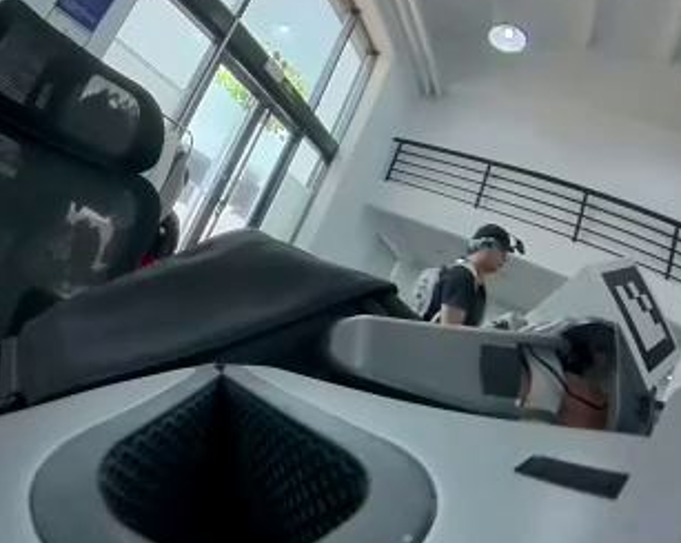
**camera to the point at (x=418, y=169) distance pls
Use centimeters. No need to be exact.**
About 550 cm

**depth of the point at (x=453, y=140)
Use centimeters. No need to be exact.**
About 536 cm

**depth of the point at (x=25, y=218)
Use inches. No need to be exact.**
About 12 in

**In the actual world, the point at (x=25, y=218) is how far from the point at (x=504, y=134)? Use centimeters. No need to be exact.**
About 602 cm

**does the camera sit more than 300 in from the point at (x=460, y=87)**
No

